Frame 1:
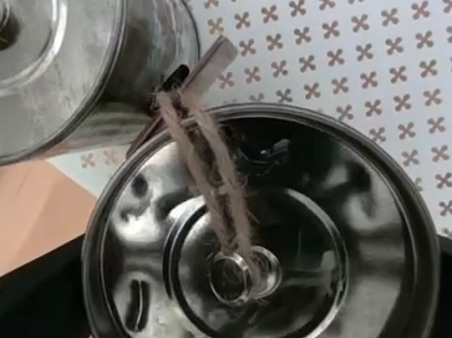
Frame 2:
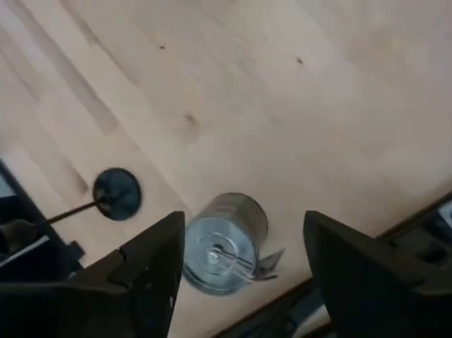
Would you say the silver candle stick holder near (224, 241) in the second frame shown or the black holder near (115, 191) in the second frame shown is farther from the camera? It's the black holder.
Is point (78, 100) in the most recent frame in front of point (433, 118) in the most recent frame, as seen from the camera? no
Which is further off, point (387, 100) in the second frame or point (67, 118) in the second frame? That would be point (67, 118) in the second frame.
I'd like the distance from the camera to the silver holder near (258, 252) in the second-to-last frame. 7.8 centimetres or so.
